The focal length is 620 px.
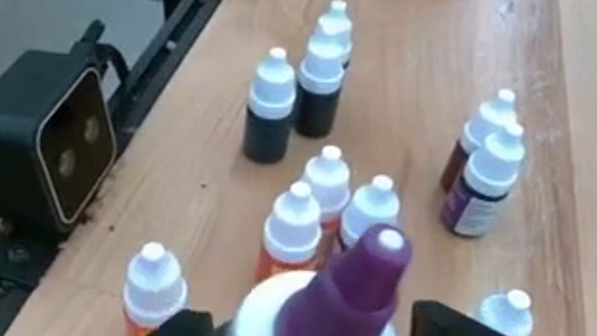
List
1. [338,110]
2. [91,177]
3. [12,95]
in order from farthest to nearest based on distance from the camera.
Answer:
[338,110] > [91,177] > [12,95]

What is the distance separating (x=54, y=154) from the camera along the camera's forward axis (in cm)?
19.5

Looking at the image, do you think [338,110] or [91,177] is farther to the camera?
[338,110]

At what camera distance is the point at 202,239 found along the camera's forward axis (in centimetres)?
22.7

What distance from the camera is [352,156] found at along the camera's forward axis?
270 millimetres

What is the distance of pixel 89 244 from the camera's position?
0.719 feet

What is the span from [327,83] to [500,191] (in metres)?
0.080

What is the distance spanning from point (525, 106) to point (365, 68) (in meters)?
0.078

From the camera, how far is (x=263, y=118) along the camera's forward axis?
0.800ft

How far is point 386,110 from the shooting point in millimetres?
295

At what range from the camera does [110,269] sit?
0.213 meters

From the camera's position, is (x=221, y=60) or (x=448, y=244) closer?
(x=448, y=244)

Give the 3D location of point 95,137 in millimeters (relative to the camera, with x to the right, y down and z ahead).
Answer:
(-73, -11, 219)

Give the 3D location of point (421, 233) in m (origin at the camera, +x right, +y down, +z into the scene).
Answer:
(0.047, 0.026, 0.243)

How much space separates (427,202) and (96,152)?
0.428 feet

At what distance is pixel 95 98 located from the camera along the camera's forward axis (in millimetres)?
214

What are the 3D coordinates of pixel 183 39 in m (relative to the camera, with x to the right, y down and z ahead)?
(-0.059, -0.065, 0.319)

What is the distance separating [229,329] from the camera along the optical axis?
9.3 centimetres

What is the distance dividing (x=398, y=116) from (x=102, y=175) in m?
0.138

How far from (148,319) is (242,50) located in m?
0.179

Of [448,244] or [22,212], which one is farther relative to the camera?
[448,244]

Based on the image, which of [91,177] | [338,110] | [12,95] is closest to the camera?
[12,95]

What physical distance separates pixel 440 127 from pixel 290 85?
0.282ft
